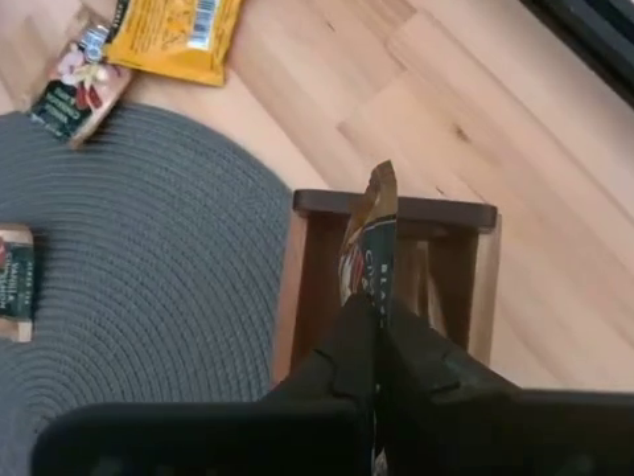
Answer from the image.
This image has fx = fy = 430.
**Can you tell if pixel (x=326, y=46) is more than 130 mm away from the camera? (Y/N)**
Y

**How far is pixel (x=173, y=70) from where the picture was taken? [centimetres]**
24 cm

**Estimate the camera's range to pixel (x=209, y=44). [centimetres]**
23 cm

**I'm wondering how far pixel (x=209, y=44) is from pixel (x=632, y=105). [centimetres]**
21 cm

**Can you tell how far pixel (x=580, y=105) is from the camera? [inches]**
8 in

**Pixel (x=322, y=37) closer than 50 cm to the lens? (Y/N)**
Y

